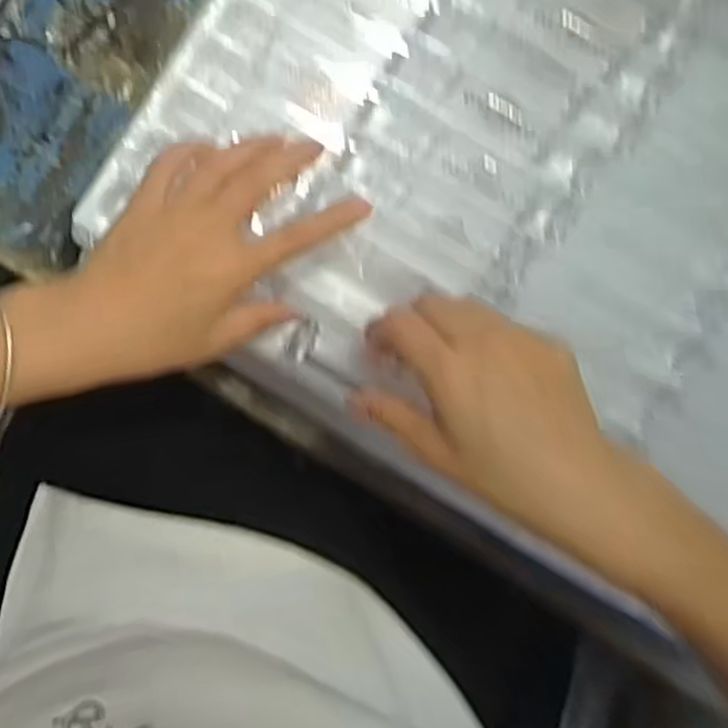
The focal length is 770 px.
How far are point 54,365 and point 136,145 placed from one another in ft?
0.422

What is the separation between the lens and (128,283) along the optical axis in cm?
32.6

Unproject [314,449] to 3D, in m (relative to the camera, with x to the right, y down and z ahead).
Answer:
(-0.034, 0.046, 0.486)

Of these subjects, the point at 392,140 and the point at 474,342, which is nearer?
the point at 474,342

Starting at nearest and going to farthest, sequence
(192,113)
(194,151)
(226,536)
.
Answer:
(194,151)
(192,113)
(226,536)

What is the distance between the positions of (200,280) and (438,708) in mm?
244

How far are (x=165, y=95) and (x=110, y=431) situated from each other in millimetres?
213

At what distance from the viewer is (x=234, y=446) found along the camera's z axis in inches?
18.80

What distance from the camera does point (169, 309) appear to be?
331 mm

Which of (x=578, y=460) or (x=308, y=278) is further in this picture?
(x=308, y=278)

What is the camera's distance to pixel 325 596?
1.368 feet

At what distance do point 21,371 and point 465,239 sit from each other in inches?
8.85

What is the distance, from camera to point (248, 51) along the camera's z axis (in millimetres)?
373

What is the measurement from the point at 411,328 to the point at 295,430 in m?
0.140

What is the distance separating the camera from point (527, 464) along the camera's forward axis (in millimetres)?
344

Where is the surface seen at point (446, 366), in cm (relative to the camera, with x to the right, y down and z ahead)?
(3.3, -0.3, 35.3)

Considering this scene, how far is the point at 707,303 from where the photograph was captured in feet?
1.415

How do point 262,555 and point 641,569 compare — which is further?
point 262,555

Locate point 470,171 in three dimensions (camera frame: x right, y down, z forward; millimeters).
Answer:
(53, -101, 395)

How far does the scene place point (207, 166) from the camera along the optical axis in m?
0.335

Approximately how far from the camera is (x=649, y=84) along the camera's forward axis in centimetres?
41.0

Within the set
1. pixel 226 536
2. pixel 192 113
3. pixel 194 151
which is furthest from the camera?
pixel 226 536

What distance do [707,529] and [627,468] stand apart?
41mm
